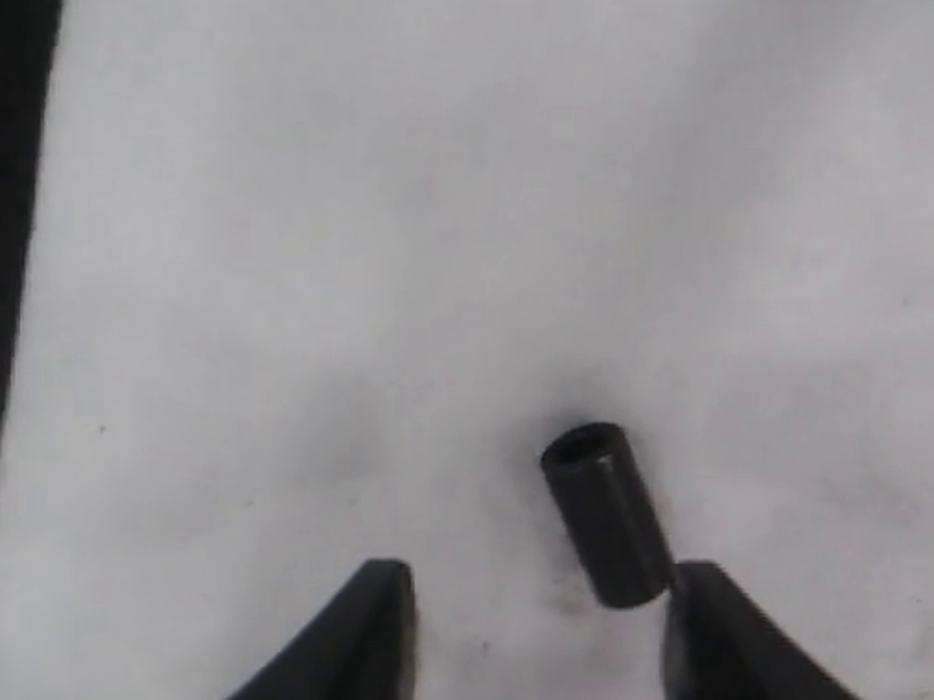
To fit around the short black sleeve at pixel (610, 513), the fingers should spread 17 mm.
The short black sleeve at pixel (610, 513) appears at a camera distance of 164 mm.
